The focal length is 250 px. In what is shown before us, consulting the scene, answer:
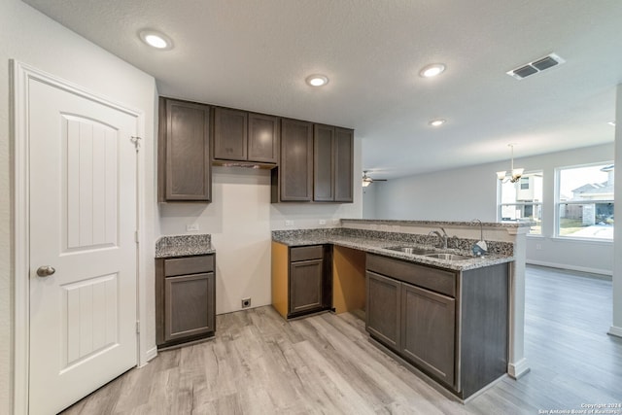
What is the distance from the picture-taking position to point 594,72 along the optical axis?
86.8 inches

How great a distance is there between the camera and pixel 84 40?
1.75 meters

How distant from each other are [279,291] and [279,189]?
133 centimetres

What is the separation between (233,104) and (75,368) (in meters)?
2.67

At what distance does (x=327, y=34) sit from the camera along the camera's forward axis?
1.71m

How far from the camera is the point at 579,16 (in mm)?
1549

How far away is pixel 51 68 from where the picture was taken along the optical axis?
62.5 inches

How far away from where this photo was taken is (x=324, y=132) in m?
3.53

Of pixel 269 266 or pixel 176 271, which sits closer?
pixel 176 271

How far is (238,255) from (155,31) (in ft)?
8.01

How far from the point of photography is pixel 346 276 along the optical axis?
3.27 metres

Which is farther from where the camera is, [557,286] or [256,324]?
[557,286]

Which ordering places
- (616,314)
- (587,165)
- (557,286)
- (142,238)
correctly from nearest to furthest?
1. (142,238)
2. (616,314)
3. (557,286)
4. (587,165)

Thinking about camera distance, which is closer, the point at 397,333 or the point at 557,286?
the point at 397,333

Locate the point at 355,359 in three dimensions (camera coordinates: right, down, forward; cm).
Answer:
(40, 137, 222)

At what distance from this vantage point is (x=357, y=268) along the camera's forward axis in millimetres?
3355

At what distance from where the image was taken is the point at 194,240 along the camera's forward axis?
298cm

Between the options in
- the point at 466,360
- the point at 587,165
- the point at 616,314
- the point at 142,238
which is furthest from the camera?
the point at 587,165

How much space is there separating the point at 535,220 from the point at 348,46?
6781mm

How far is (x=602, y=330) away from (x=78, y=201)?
5109 mm

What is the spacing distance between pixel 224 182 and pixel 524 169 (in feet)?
22.9

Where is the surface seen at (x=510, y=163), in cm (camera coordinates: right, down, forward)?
(508, -111, 624)

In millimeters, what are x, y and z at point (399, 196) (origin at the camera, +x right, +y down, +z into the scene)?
(3544, -426, 9773)
